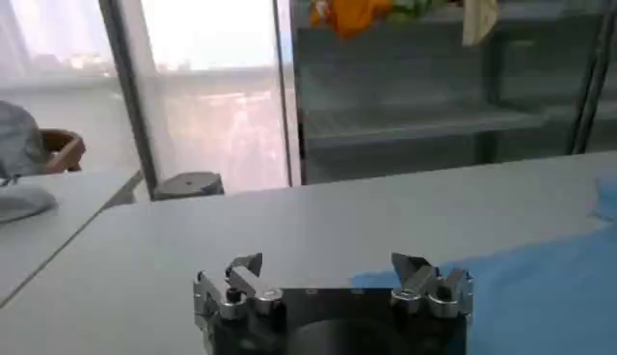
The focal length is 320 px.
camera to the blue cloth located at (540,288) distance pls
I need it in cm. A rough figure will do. 27 cm
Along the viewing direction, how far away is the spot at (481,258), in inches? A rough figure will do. 12 in
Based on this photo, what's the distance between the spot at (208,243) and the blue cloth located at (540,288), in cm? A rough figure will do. 33 cm
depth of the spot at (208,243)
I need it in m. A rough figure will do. 0.37 m
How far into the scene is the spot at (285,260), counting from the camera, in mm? 327 mm
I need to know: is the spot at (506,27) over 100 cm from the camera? yes
